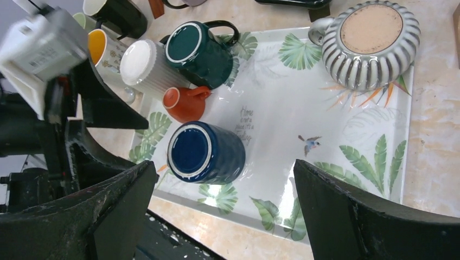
Q: If the picture were mirrored top-to-bottom, would the orange cup @ (184, 104) then sit nearer the top edge than the mug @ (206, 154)?
A: No.
Q: Trimming the picture strip by strip from its bottom, does the orange cup @ (184, 104) survive longer than the mug?
A: Yes.
